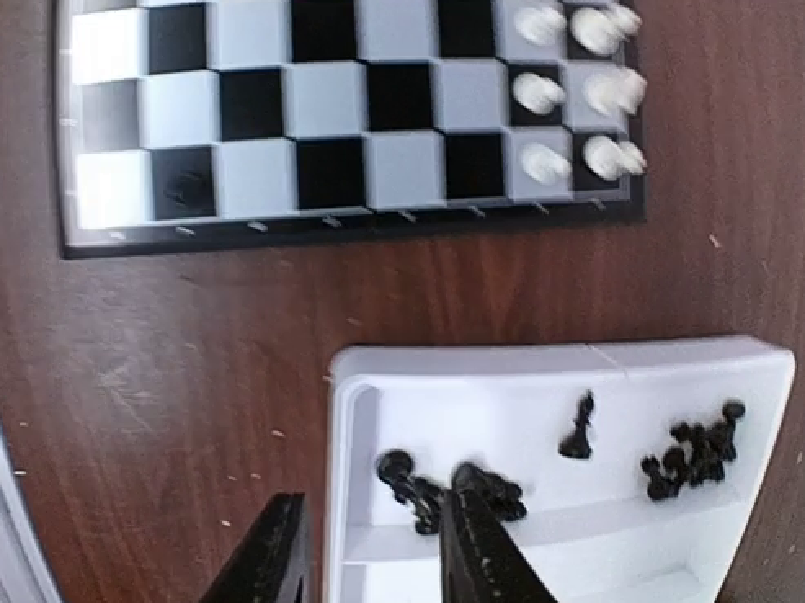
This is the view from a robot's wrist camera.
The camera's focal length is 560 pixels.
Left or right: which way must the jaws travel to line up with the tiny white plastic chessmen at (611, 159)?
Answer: Looks like right.
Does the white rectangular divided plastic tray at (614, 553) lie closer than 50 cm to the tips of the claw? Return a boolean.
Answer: True
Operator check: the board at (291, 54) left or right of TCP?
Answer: Looks like left.
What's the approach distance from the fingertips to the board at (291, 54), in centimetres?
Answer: 17.4 cm forward.
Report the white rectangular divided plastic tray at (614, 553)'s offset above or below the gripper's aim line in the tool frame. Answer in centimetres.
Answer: You'd move 23.0 cm down.
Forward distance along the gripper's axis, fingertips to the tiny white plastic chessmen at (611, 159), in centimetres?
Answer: 17.6 cm in the pointing direction.
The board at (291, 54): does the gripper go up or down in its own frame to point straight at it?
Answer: The gripper should go up.
